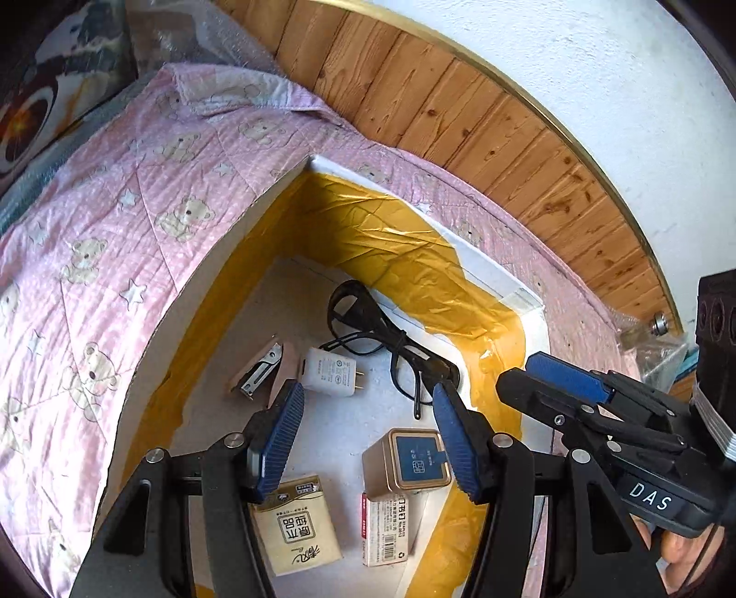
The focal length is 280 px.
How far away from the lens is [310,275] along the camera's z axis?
0.855 ft

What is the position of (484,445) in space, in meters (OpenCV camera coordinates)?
(0.036, 0.041, 0.075)

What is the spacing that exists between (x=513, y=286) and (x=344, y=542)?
0.252m

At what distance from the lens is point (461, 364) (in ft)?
0.948

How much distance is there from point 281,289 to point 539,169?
1.553ft

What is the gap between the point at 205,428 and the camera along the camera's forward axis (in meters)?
0.174

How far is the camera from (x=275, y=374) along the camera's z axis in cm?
20.4

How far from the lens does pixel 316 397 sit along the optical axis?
0.223 metres

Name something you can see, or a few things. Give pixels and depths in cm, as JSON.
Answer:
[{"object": "beige packet", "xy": [300, 524], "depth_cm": 15.1}, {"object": "white plug adapter", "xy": [329, 370], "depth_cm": 21.6}, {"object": "blue label", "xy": [410, 463], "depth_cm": 17.4}, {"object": "stapler", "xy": [256, 373], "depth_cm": 19.2}]

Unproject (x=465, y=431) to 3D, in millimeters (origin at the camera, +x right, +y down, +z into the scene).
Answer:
(32, 39, 83)

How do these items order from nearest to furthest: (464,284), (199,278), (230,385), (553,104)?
(199,278) < (230,385) < (464,284) < (553,104)

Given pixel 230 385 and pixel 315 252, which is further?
pixel 315 252

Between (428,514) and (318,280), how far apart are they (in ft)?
0.802

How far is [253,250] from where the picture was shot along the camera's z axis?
0.172m

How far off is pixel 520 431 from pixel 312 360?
0.169m

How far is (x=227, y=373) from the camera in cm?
20.0

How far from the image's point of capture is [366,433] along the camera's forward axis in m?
0.226

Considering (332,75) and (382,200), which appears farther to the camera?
(332,75)
